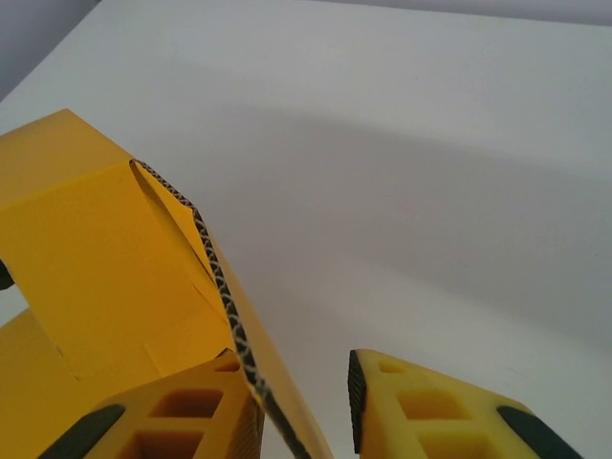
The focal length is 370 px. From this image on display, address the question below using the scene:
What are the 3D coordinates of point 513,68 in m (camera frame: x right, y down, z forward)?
(0.206, -0.161, 0.369)

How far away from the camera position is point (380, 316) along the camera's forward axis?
29.1 cm

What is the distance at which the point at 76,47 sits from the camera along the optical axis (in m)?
0.60

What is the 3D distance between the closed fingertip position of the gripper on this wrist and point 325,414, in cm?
20.1

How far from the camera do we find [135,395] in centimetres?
6.8

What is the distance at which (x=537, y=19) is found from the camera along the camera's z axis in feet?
1.30

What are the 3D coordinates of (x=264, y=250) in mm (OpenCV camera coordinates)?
(-40, 19, 343)

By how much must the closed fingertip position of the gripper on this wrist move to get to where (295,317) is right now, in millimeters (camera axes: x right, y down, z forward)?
(-12, 37, 213)

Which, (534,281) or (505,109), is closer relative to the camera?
(534,281)

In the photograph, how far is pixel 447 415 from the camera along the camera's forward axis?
0.07 meters

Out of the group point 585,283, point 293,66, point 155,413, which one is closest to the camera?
point 155,413

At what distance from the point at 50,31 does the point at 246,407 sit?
0.80 metres

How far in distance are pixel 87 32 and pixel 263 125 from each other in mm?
428

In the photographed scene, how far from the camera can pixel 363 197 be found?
34.3cm

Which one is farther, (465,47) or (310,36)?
(310,36)

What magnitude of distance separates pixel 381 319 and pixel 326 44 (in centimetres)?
34.0

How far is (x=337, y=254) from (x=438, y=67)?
9.25 inches

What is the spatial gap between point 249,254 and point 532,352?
0.772 ft

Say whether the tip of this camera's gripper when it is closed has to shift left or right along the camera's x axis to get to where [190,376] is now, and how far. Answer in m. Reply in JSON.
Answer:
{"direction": "left", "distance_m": 0.025}

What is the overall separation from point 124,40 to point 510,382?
0.66 metres

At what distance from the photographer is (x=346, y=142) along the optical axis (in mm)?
377

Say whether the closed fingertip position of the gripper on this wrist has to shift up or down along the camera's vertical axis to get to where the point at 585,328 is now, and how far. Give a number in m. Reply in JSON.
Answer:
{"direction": "down", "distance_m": 0.033}

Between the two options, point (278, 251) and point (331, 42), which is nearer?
point (278, 251)

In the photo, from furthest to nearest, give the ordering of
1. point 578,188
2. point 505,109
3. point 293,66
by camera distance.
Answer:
point 293,66
point 505,109
point 578,188

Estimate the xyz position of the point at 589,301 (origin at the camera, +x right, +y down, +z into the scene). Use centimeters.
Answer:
(19.8, 5.1, 26.1)

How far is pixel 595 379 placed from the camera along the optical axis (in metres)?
0.24

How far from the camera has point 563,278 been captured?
0.890 ft
